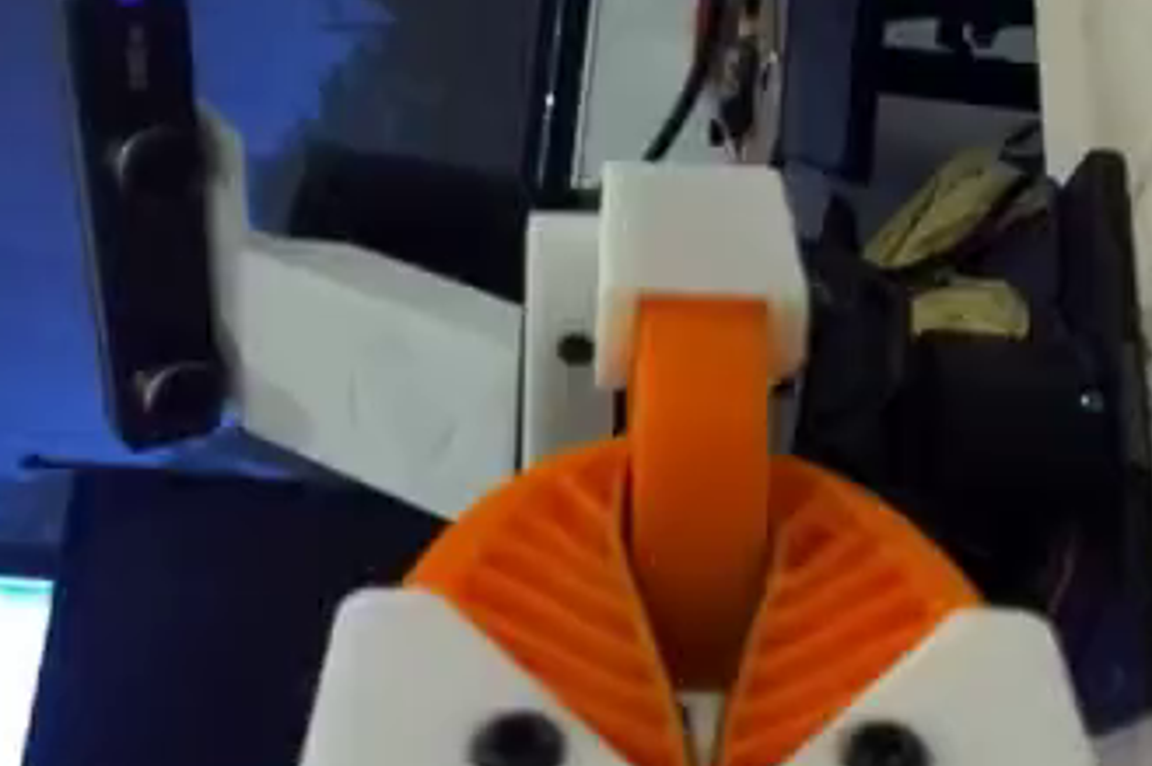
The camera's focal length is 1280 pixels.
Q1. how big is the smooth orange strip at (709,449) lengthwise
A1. 5 cm.

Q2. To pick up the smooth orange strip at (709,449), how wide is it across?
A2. 2 cm.

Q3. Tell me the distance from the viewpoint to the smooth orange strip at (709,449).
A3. 18 cm.

